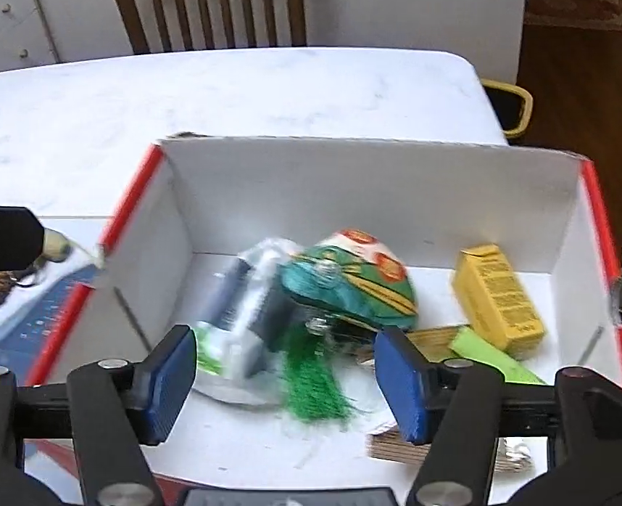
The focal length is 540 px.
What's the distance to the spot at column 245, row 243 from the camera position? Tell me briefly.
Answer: Roughly 404 mm.
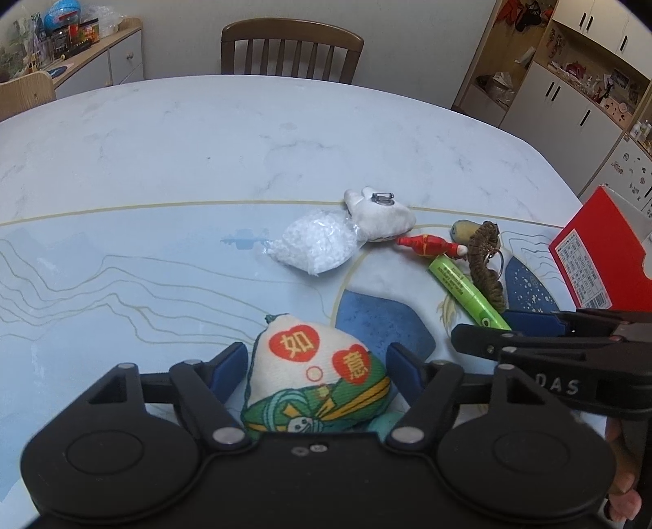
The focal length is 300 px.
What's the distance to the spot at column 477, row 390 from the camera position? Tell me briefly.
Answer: Roughly 88 mm.
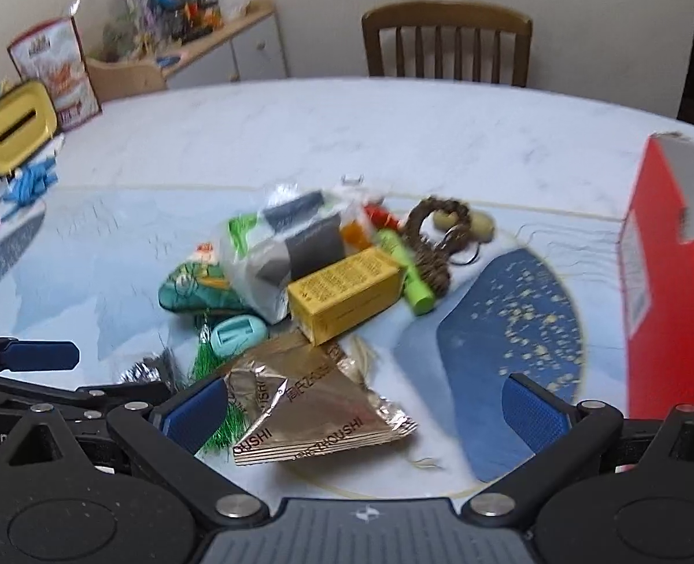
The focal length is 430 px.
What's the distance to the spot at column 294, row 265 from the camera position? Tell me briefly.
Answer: Roughly 292 mm.
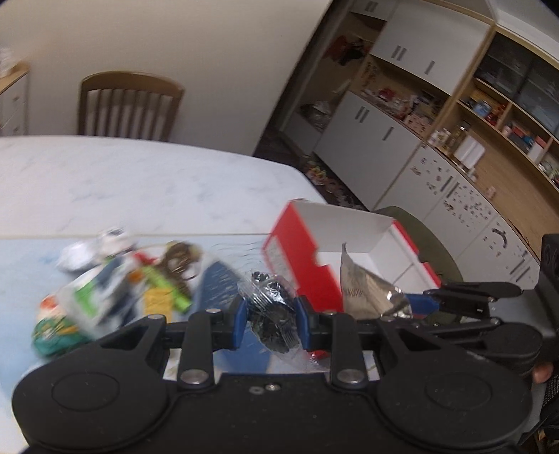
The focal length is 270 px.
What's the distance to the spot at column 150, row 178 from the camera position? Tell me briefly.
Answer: Roughly 458 mm.
